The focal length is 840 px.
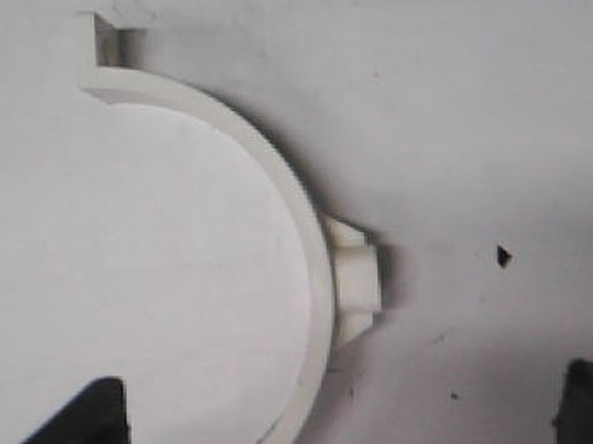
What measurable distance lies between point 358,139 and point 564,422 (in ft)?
0.44

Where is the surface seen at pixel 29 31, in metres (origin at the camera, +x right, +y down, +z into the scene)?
(-0.076, -0.055, 0.246)

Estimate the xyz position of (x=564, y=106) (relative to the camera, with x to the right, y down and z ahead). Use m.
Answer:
(0.074, -0.032, 0.230)

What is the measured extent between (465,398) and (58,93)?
143 millimetres

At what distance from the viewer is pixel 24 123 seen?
0.24 meters

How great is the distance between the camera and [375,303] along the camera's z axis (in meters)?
0.22

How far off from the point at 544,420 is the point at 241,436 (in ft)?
0.27

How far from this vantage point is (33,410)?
0.24 metres

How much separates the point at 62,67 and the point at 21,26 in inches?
0.67

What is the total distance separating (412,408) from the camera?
0.754 ft

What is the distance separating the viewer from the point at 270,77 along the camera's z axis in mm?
239

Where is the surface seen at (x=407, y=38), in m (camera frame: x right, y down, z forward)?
(0.031, -0.052, 0.235)

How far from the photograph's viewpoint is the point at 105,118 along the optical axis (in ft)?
0.80

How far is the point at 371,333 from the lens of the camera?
23.2 centimetres

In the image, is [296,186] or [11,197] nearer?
[296,186]

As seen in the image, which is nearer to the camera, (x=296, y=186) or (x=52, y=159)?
(x=296, y=186)

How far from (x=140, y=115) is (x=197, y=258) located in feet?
0.14

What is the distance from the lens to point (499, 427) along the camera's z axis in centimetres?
22.7

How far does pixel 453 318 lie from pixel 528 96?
65mm

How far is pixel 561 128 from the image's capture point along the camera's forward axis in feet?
0.75

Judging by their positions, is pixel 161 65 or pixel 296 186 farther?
pixel 161 65
